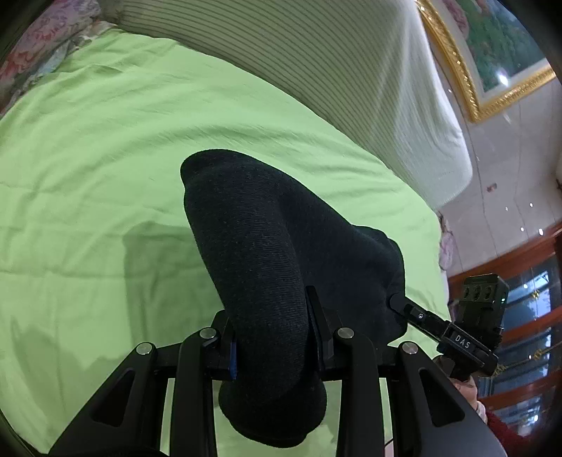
depth at pixel <269, 230>:
0.096 metres
pixel <422, 209> depth estimate:
0.735 metres
estimated depth of pixel <332, 335>:
0.076 metres
camera-to-pixel <158, 121> distance:
0.217 metres
